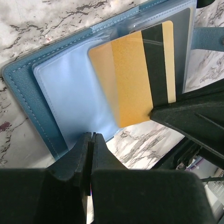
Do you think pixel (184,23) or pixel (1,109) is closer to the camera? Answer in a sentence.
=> Of pixel (184,23) and pixel (1,109), nearest the camera position is pixel (1,109).
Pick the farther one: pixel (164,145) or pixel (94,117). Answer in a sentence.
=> Comparing how far pixel (164,145) and pixel (94,117) are from the camera, the farther is pixel (164,145).
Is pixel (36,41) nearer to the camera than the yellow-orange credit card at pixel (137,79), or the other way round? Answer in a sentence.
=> Between the yellow-orange credit card at pixel (137,79) and pixel (36,41), the one more in the foreground is pixel (36,41).
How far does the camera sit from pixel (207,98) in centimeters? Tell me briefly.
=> Pixel (207,98) appears at a camera distance of 14.8 cm.
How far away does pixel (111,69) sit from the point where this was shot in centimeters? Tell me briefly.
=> Pixel (111,69) sits 12.7 cm from the camera.
